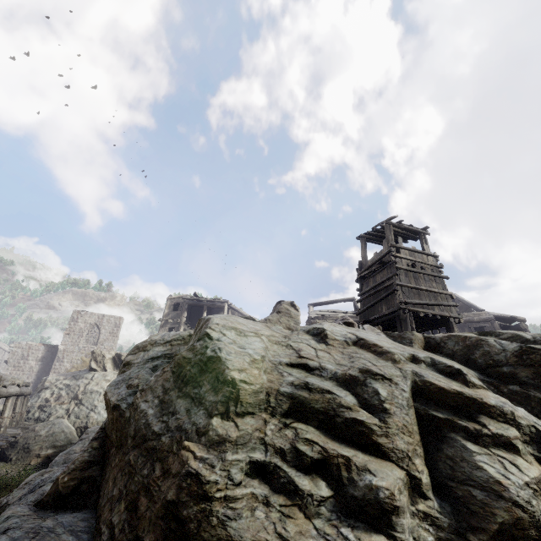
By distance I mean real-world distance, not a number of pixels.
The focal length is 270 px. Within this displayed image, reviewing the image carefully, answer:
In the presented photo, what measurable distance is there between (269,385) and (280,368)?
379 mm

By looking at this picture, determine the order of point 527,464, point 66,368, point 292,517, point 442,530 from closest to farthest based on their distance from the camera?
point 292,517, point 442,530, point 527,464, point 66,368

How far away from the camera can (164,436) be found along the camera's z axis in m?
3.42

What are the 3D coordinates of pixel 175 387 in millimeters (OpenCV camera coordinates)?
(-1404, 1728, 3992)

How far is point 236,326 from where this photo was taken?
4.52 metres

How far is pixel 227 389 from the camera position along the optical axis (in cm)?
332

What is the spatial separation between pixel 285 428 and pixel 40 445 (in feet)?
72.2

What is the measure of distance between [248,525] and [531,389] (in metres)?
5.04

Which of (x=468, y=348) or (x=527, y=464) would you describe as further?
(x=468, y=348)

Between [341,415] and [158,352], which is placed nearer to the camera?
[341,415]

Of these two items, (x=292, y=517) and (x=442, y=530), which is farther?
(x=442, y=530)

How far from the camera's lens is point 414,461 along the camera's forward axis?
340cm

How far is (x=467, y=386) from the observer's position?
407 centimetres

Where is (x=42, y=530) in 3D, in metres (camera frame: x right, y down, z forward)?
(-3.22, 3.68, 3.83)

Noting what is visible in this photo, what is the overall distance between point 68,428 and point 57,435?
707 mm

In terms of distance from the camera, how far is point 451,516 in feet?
10.4

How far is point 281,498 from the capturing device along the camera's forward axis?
2.97 meters

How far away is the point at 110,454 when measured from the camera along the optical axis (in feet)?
15.5

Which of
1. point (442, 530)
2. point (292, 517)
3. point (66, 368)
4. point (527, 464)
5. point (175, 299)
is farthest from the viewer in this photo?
point (66, 368)

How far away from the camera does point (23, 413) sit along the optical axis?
1883 cm

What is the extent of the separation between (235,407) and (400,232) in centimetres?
1674

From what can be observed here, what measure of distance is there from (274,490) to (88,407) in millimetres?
23403

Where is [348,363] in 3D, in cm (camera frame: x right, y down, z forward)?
(124, 148, 428)
